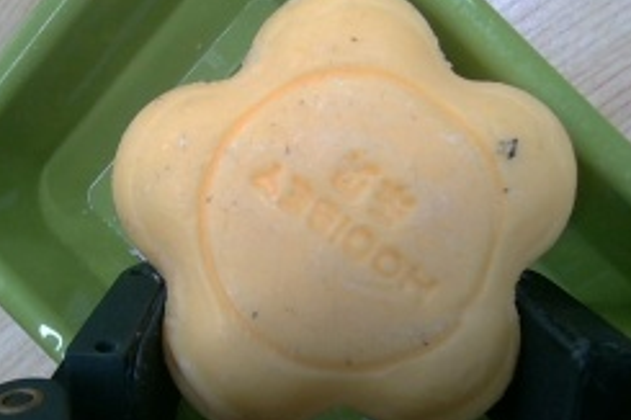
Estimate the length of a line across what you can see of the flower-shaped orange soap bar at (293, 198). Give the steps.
True span ≈ 5.9 cm
Edges: (161, 98), (511, 365)
Apparent span = √((511 − 161)² + (365 − 98)²) = 440 px
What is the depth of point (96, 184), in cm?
11.3
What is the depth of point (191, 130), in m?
0.070
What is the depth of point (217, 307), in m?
0.069
